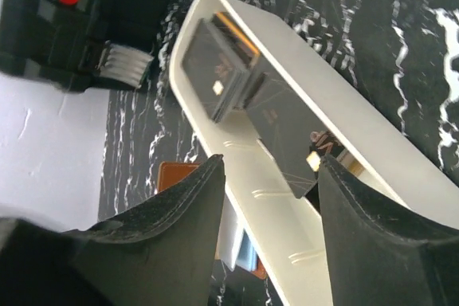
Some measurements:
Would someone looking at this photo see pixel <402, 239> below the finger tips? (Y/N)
Y

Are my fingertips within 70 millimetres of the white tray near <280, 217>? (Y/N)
N

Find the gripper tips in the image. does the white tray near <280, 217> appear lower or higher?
lower

